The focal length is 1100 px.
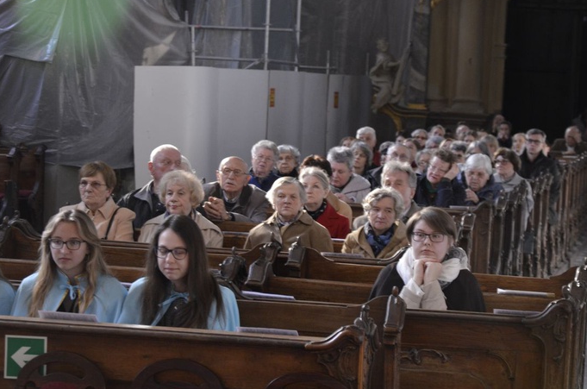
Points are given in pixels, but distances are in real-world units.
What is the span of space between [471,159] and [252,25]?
390cm

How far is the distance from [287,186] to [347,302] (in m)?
1.32

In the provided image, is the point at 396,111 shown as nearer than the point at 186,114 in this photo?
No

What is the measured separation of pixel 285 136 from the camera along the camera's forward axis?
40.8ft

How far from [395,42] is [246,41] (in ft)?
17.5

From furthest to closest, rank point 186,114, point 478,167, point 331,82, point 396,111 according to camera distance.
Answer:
point 396,111 → point 331,82 → point 186,114 → point 478,167

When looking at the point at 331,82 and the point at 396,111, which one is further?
the point at 396,111

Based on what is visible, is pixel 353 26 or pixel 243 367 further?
pixel 353 26

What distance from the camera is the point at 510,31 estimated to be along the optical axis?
19.0 metres

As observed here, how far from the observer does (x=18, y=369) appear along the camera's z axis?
3658mm

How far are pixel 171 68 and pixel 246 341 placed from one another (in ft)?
25.1

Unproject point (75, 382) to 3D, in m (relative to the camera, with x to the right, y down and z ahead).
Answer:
(-0.71, 0.61, 3.59)

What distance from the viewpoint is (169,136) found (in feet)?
36.1

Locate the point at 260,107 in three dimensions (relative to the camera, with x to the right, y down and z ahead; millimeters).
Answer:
(-346, -921, 11632)

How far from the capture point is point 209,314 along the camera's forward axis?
4094mm

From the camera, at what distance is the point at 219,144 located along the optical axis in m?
11.5

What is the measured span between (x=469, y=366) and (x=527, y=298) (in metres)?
0.68

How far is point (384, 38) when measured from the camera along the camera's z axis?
16.2 meters

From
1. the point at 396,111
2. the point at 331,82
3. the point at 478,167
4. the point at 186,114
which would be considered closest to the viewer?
the point at 478,167

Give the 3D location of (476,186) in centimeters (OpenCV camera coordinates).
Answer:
(147, -6, 884)

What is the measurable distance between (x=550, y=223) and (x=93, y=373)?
789cm

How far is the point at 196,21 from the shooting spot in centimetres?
1199

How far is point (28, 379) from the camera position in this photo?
11.8 feet
